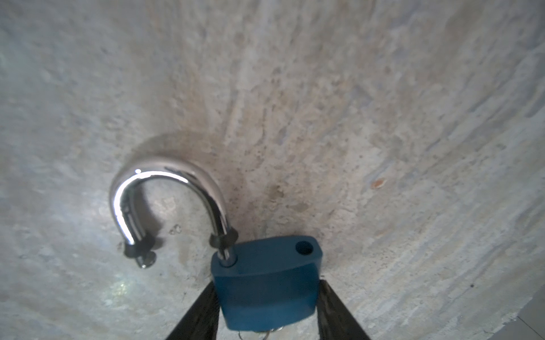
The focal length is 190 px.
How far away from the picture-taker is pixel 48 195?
0.063 meters

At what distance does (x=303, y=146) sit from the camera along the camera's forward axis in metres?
0.068

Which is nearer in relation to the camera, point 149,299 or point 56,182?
point 56,182

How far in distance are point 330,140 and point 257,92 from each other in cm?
3.0

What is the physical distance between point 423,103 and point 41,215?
137mm

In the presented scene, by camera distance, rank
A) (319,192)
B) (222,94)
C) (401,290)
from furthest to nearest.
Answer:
(401,290), (319,192), (222,94)

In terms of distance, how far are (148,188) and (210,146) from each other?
26mm

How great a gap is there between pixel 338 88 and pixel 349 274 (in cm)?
9.3

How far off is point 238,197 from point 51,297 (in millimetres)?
94

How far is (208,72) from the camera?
0.176 ft

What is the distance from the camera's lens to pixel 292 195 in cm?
7.7

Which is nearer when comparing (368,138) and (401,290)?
(368,138)

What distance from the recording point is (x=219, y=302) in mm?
80

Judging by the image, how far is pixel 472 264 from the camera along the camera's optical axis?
122mm

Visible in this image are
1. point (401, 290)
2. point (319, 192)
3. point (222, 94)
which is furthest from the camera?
point (401, 290)

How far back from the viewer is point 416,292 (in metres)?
0.128

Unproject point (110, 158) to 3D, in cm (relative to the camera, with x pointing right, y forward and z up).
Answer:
(-4.8, 6.0, 0.7)

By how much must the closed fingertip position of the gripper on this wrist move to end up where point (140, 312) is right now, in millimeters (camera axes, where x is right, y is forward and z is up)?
(-61, 3, -11)

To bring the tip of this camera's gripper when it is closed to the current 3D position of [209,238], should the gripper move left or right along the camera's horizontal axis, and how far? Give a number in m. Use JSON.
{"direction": "left", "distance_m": 0.022}

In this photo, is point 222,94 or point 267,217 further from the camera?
point 267,217

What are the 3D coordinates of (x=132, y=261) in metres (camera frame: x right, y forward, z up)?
(-0.055, 0.081, -0.031)

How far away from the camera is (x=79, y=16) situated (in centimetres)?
4.5

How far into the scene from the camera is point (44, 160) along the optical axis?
0.058m

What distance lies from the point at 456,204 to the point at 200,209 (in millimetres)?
121

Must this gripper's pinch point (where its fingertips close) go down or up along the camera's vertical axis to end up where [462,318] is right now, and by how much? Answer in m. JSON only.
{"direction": "down", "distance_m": 0.055}

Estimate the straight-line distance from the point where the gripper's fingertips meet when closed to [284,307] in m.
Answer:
0.017

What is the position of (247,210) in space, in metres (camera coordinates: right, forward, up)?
(-0.006, 0.077, -0.011)
